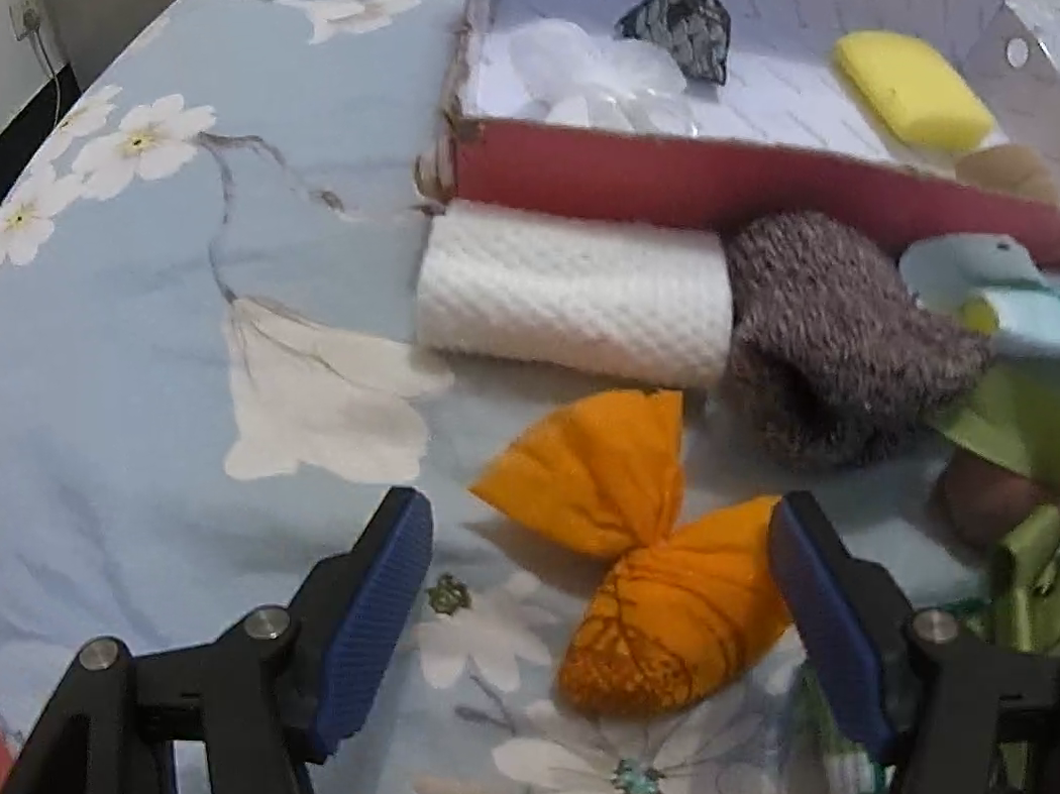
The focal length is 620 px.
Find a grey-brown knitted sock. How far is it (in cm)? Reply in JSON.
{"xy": [835, 348], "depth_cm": 12.1}
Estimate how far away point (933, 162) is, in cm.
23.6
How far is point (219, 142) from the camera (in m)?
0.19
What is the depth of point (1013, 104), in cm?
26.2
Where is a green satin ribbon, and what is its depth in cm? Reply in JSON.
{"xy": [1037, 530], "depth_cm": 10.4}
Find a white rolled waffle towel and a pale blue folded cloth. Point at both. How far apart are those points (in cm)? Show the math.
White rolled waffle towel: pixel (572, 308), depth ≈ 14.8 cm
Pale blue folded cloth: pixel (1027, 298), depth ≈ 14.8 cm
Gap in the image plane ≈ 13.1 cm
Depth gap = 14.8 - 14.8 = 0.0 cm
Total distance = √(gap in the image plane² + depth gap²) = √(13.1² + 0.0²) = 13.1 cm
